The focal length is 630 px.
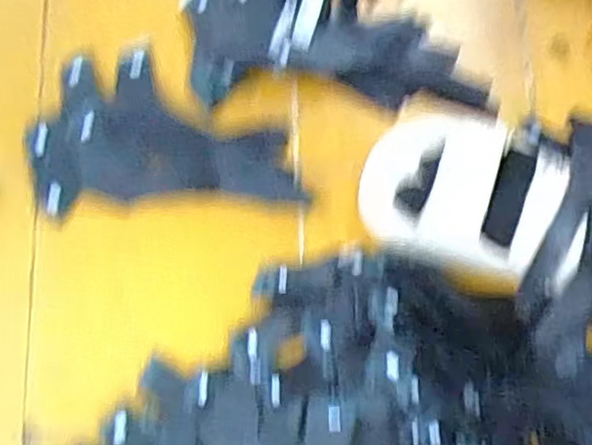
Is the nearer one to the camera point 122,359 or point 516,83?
point 122,359

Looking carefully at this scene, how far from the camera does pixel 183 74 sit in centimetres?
50.3

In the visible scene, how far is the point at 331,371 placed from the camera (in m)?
0.45

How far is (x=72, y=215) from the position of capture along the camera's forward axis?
46.8 centimetres

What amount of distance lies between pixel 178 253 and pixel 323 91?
0.17 m

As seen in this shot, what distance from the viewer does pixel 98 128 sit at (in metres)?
0.48

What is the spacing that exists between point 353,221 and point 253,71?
0.14 metres

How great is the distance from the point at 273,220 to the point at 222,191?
0.05 metres

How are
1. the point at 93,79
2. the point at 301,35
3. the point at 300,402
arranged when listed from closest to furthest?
1. the point at 301,35
2. the point at 300,402
3. the point at 93,79

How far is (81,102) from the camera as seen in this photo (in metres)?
0.49

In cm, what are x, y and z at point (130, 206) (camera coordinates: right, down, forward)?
(-12.6, -1.2, 47.9)

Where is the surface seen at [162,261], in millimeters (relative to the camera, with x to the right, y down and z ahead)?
(-102, 30, 480)

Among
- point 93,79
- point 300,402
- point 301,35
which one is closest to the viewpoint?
point 301,35

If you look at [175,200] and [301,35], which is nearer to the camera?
[301,35]

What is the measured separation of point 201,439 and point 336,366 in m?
0.11

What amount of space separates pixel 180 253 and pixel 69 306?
0.09 metres

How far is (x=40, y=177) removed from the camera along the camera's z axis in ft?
1.55

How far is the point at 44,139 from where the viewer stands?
0.48 metres

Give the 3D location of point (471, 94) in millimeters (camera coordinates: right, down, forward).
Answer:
(146, -106, 524)

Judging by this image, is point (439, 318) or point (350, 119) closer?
point (439, 318)

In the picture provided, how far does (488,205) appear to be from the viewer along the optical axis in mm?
447

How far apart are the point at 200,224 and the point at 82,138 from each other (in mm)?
109

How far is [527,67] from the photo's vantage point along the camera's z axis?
53.0 cm
